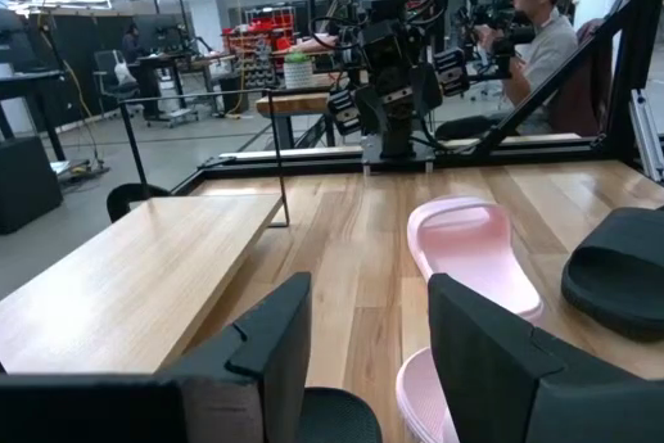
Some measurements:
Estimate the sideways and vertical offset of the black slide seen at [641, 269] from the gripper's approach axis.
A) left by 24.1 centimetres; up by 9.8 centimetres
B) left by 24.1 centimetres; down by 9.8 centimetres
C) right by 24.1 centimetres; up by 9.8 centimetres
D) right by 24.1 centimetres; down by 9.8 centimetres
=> D) right by 24.1 centimetres; down by 9.8 centimetres
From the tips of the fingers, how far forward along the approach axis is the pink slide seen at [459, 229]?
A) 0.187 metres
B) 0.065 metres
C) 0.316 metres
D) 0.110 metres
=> C) 0.316 metres
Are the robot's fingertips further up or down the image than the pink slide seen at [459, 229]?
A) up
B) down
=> B) down
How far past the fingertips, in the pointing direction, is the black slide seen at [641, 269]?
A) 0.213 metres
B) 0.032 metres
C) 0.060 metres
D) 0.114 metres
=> A) 0.213 metres
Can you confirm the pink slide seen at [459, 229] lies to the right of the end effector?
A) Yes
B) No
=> A) Yes
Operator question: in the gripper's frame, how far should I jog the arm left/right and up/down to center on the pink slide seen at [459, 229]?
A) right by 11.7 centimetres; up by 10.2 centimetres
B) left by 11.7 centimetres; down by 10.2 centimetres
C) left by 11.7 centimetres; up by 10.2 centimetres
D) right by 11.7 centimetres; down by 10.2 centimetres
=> D) right by 11.7 centimetres; down by 10.2 centimetres
